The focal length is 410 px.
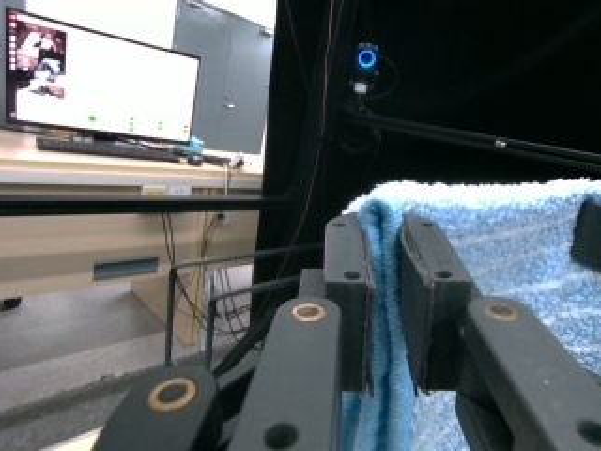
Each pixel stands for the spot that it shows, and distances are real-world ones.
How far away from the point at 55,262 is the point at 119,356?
0.471m

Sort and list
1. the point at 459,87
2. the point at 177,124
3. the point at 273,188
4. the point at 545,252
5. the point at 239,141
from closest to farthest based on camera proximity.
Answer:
the point at 545,252
the point at 459,87
the point at 273,188
the point at 177,124
the point at 239,141

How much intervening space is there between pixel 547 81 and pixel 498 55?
6.07 inches

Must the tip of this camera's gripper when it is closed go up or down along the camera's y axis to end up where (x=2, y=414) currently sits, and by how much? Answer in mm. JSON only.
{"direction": "down", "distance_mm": 540}

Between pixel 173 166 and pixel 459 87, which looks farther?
pixel 173 166

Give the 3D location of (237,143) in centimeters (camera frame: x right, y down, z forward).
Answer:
(-74.1, -97.9, 497.7)

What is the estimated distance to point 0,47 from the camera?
1.368 metres

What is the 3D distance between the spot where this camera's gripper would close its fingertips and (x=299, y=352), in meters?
0.056

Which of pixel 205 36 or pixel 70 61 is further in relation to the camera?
pixel 205 36

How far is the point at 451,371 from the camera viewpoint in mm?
78

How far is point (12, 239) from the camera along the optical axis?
122.5 cm

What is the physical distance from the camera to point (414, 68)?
4.050ft

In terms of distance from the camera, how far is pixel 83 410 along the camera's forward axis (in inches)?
51.41

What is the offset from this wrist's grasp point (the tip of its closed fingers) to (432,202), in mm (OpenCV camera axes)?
(20, -15, 7)

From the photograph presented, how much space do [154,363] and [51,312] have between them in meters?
0.559

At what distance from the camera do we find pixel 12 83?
1403 mm

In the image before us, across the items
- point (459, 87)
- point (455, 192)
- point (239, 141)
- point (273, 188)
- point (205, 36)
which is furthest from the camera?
point (239, 141)

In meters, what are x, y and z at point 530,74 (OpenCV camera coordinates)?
(0.586, -0.386, 0.986)

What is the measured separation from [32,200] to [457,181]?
3.481 ft

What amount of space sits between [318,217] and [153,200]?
1.869 feet

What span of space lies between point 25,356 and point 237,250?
2.678 feet

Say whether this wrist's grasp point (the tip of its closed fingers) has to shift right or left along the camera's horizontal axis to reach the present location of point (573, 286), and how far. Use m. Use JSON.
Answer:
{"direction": "right", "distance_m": 0.096}

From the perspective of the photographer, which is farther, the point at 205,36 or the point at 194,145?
the point at 205,36

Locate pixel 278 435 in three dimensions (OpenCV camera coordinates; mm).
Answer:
(-3, 25, 50)

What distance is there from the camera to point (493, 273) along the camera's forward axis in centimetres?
15.4

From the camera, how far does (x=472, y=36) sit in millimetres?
1090

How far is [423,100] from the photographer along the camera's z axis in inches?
48.09
